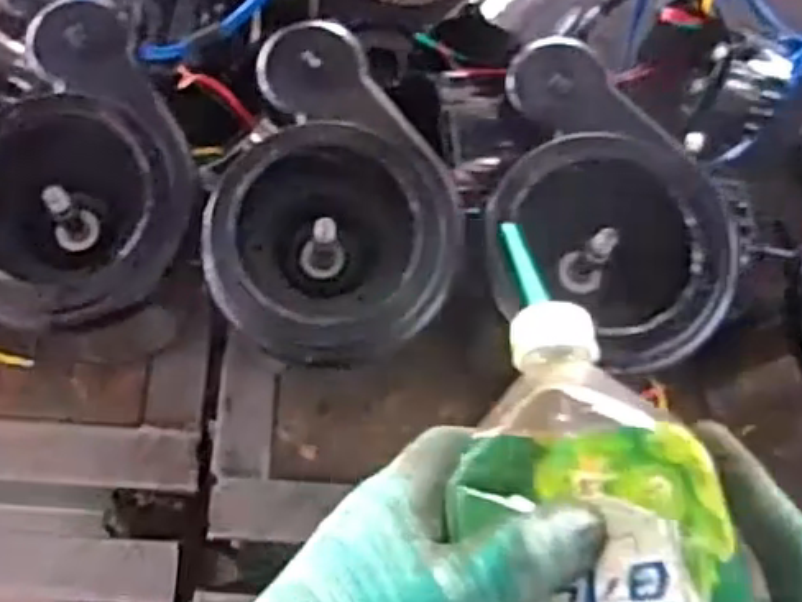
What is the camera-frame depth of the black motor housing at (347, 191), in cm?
48.3
